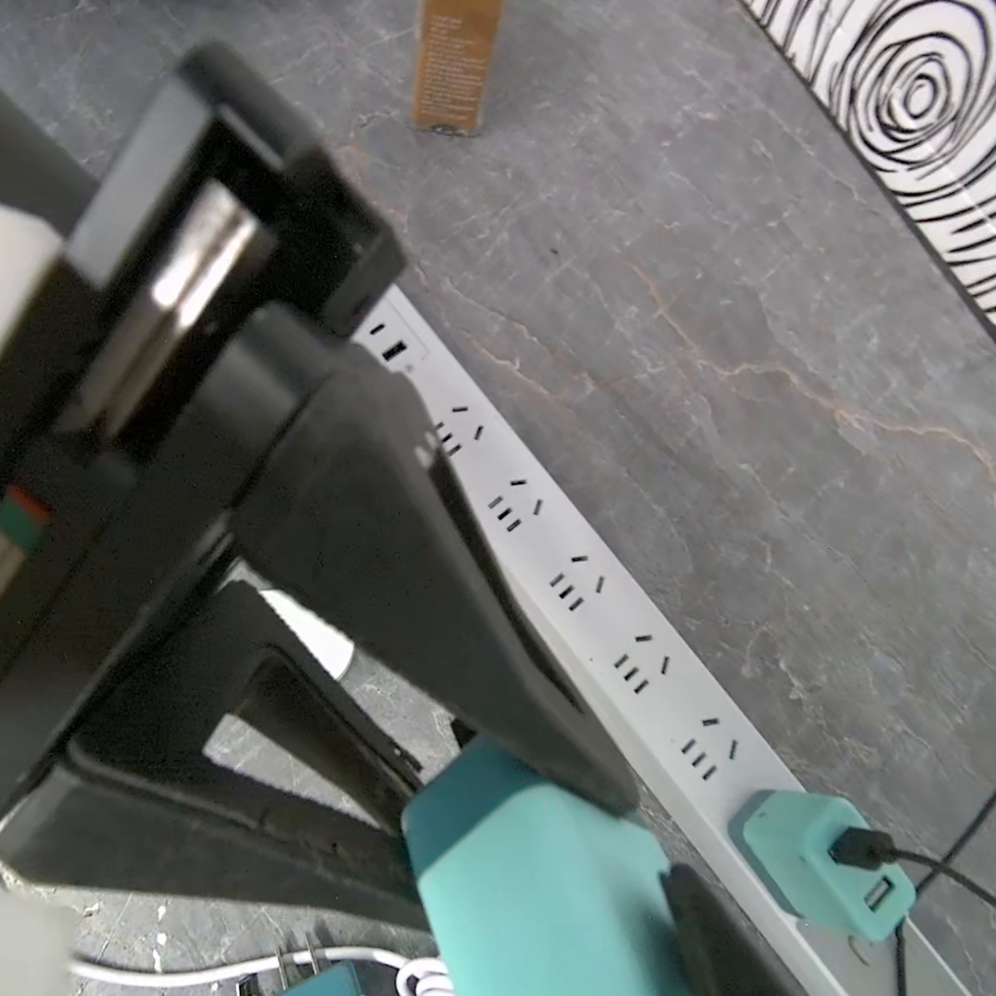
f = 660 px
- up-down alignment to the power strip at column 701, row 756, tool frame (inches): 5 down
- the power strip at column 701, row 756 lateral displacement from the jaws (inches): 5 to the right
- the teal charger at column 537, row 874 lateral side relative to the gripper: right
